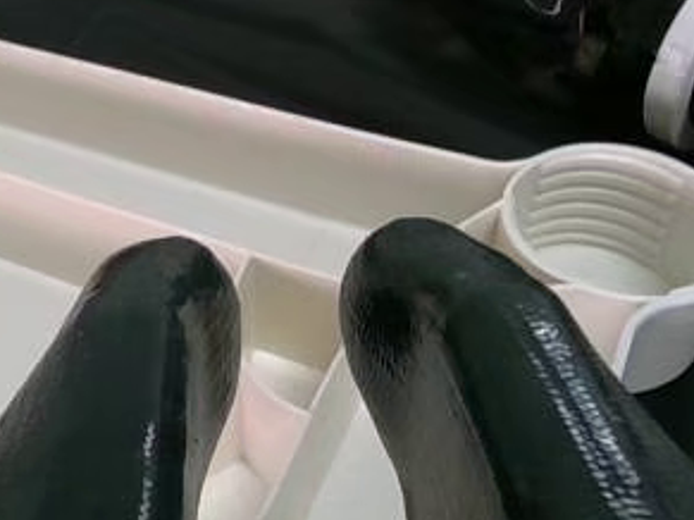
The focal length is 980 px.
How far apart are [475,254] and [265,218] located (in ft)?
0.647

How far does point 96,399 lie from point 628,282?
0.224 m

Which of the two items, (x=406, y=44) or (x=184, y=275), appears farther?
(x=406, y=44)

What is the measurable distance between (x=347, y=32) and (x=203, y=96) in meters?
0.120

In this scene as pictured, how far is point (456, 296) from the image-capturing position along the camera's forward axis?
0.080 meters

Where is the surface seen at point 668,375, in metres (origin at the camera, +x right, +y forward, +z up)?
(0.077, 0.256, -0.028)

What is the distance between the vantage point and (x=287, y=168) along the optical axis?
27.8 centimetres

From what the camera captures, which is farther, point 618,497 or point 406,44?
point 406,44

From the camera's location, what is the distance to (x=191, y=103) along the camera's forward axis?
27.6 cm

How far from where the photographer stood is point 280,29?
378 millimetres

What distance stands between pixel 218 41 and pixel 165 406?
319 mm

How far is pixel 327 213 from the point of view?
0.281m

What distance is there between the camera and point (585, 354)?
0.247 feet

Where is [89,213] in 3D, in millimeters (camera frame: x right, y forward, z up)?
(-66, 243, 12)

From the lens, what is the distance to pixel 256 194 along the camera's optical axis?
0.287 metres

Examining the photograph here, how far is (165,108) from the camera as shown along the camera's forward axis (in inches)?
11.13

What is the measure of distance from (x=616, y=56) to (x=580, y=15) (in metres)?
0.017

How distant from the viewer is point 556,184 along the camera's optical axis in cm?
26.4

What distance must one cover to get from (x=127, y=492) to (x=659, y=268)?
0.758 ft

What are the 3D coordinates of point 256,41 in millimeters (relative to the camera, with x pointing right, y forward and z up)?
(-35, 371, 84)
